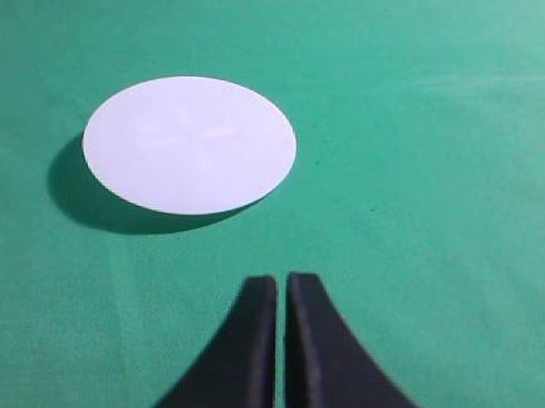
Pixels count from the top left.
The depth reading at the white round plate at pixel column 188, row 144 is 33.9 cm.
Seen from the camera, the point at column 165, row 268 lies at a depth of 28.6 cm.
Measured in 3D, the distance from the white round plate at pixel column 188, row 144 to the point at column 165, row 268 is 8.1 cm.
